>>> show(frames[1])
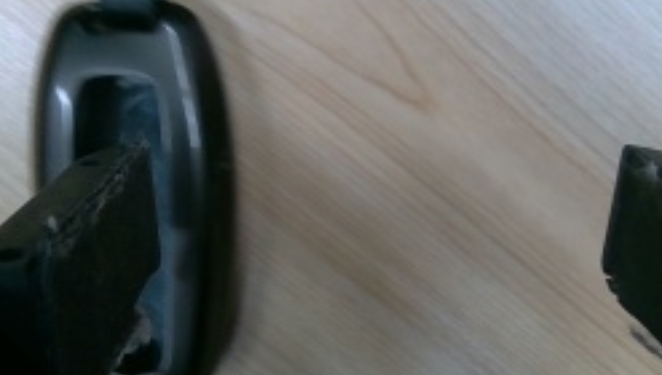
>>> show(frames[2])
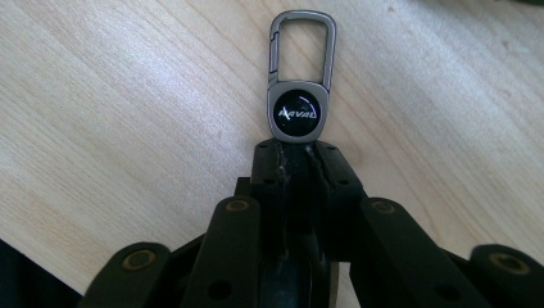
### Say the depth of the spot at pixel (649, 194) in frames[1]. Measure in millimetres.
Somewhere near 84 mm.

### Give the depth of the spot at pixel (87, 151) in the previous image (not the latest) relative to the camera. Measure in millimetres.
The spot at pixel (87, 151) in the previous image (not the latest) sits about 117 mm away.

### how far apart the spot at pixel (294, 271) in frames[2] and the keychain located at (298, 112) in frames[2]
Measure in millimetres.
Approximately 46 mm.

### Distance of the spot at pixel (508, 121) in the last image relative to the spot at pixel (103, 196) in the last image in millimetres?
Roughly 159 mm in a straight line.

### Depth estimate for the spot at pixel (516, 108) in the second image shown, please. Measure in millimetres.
I'd estimate 97 mm.

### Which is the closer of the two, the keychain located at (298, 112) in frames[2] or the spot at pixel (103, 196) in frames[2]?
The nearer one is the keychain located at (298, 112) in frames[2].

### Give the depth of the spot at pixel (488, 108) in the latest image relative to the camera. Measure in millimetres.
The depth is 98 mm.

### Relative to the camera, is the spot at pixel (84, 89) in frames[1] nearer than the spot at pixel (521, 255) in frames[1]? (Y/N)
Y.

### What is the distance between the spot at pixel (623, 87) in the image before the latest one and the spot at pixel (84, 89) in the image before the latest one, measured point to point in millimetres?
Approximately 114 mm.

